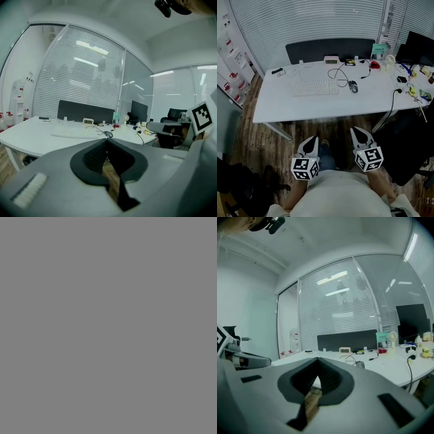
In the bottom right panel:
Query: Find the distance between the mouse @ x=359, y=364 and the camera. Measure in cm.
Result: 40.0cm
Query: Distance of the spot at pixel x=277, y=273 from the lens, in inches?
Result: 65.1in
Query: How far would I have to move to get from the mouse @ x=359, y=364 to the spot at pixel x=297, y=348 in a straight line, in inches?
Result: 82.9in
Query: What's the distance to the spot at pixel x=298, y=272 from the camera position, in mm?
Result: 1327mm
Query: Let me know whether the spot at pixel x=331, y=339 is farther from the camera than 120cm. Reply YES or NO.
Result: NO
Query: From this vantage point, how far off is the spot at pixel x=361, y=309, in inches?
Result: 32.2in
